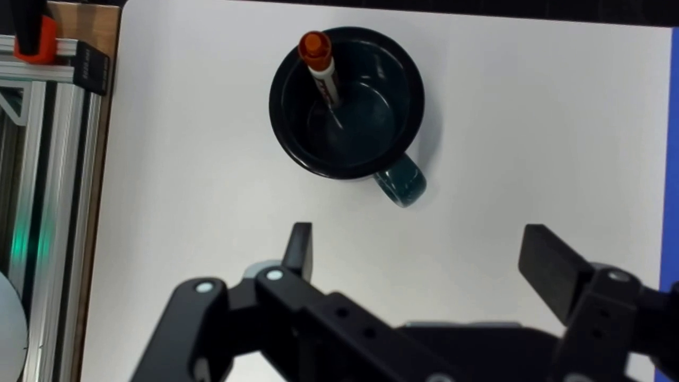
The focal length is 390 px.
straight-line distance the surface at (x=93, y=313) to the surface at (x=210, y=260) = 119 millimeters
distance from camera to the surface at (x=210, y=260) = 353 millimeters
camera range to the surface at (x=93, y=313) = 356 millimeters
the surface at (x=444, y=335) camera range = 93 millimeters
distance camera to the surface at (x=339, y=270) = 348 millimeters
